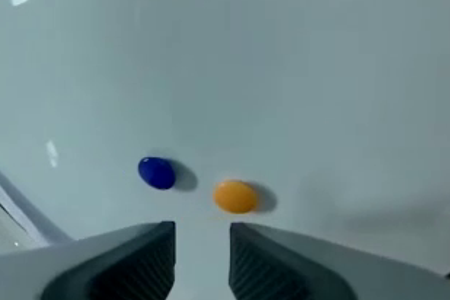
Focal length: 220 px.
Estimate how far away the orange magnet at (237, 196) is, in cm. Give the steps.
Real span ≈ 3.2 cm
Endpoints: (213, 196), (259, 196)
Span in the image = 259 − 213 = 46 px
Depth = focal length × real span / span in the image = 220 × 3.2 / 46 = 15.3 cm
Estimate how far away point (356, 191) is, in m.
0.116
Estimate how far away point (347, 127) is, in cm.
10.1
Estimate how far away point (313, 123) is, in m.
0.106
